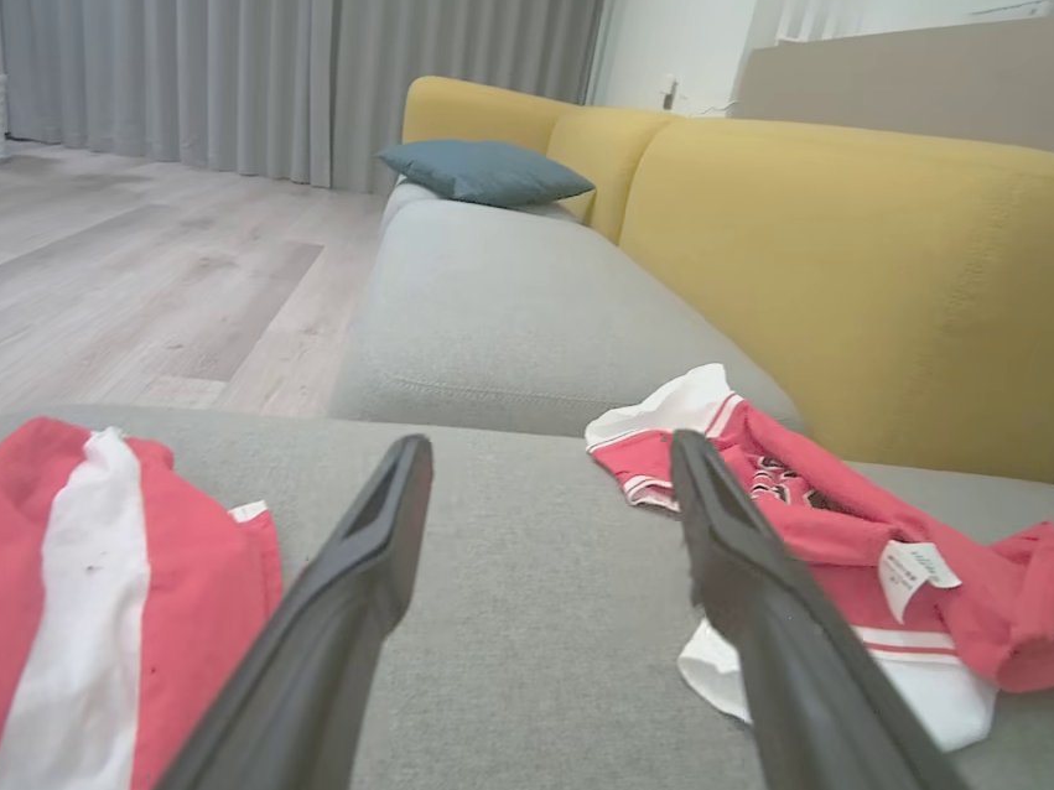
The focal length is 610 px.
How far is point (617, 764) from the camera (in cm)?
22.9
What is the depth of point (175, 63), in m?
3.064
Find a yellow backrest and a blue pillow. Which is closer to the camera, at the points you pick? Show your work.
Yellow backrest: at (867, 260), depth: about 72.7 cm
Blue pillow: at (486, 170), depth: about 163.3 cm
Comparison: 72.7 < 163.3
Closer: yellow backrest
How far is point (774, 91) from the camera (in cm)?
156.3
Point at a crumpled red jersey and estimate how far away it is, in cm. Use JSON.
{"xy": [992, 620], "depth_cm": 27.7}
